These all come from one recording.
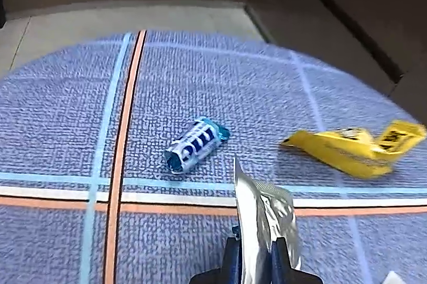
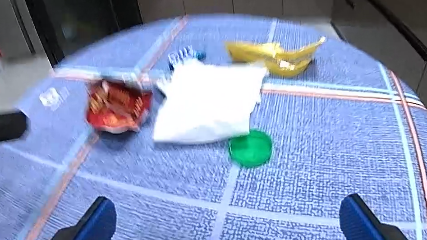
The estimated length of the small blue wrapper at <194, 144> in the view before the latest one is 4.7 centimeters.
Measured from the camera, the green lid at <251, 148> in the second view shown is 24.0 centimeters away.
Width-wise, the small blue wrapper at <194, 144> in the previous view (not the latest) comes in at 2.2 centimeters.
